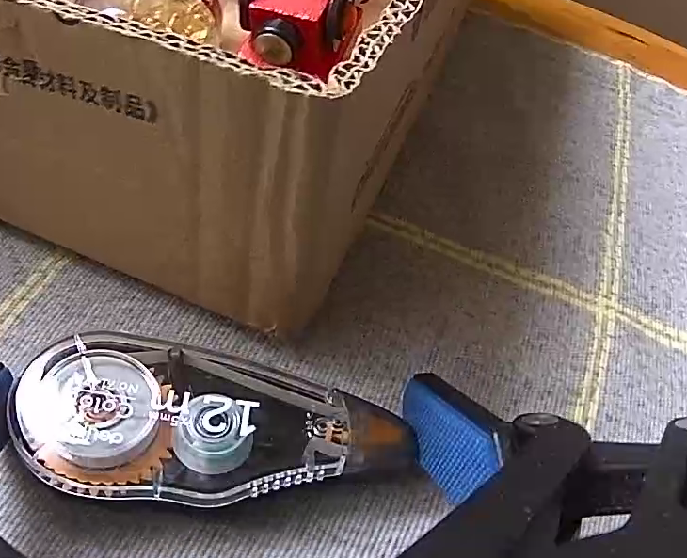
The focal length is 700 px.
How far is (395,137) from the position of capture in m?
0.199

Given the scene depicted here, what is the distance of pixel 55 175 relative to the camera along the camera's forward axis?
156 mm

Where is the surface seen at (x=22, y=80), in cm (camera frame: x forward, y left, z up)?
(13.8, 7.0, 4.3)

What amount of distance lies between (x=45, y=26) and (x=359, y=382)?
0.111 metres

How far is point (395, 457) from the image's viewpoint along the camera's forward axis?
13.9cm

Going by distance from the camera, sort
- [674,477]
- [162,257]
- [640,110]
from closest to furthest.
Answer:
[674,477], [162,257], [640,110]

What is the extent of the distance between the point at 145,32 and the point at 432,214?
0.120 meters

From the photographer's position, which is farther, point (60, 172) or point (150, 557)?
point (60, 172)

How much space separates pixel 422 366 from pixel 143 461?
82mm

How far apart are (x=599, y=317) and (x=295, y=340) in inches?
3.67

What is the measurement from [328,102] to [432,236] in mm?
101

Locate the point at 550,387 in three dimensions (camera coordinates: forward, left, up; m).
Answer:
(0.183, -0.057, -0.030)

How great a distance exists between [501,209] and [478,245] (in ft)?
0.065

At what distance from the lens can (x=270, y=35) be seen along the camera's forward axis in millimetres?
169

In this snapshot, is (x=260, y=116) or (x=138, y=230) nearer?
(x=260, y=116)

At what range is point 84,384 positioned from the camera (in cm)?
12.8

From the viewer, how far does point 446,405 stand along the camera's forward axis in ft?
0.415

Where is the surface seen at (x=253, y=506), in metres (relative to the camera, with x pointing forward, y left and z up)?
(0.140, 0.017, -0.047)

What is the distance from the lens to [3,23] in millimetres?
127

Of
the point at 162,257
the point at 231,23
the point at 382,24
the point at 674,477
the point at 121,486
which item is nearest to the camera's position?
the point at 674,477

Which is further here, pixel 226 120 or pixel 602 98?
pixel 602 98

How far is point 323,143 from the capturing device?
127mm

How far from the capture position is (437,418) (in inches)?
5.12
